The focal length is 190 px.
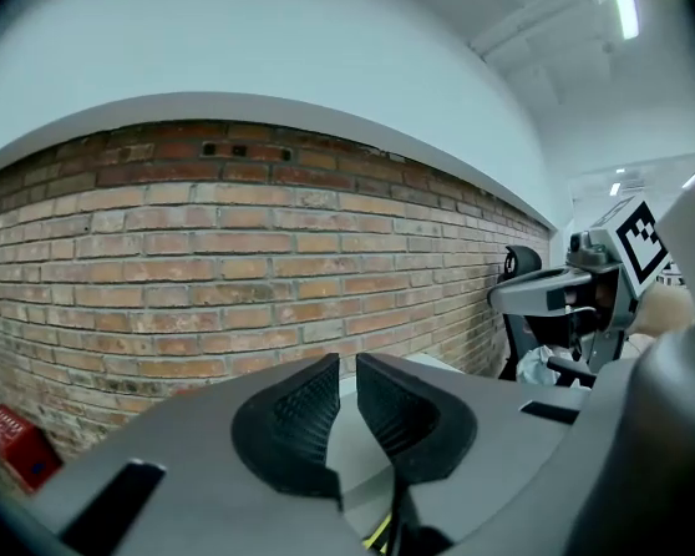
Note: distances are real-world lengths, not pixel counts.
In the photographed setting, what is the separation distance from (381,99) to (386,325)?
636 millimetres

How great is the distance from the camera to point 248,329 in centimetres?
39.9

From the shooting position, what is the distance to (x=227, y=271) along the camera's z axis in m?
0.372

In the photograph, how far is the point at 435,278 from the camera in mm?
650

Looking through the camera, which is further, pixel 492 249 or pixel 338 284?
pixel 492 249

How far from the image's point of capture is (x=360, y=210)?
50.5 cm

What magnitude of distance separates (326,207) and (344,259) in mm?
145

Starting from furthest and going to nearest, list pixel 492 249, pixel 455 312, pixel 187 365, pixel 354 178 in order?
pixel 492 249 → pixel 455 312 → pixel 354 178 → pixel 187 365

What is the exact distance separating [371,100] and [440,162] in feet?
1.055

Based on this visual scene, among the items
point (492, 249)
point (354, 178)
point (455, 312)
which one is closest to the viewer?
point (354, 178)

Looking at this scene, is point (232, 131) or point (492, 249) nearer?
point (232, 131)

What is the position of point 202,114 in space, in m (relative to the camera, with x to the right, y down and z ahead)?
(-0.310, -0.344, 0.250)

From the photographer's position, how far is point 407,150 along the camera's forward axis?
0.473 metres

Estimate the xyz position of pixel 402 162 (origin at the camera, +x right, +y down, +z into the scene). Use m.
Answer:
(0.192, -0.392, 0.561)

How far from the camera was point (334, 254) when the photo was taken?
0.481 meters

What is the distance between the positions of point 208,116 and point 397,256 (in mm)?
618

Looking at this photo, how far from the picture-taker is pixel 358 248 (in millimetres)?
510

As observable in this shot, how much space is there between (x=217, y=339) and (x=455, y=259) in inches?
32.60

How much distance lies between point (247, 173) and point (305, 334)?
418 millimetres

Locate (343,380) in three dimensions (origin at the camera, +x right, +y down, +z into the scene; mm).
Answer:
(-12, 296, 508)

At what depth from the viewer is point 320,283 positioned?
470mm

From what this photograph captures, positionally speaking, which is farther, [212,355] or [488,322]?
[488,322]

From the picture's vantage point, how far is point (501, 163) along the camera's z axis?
652 mm
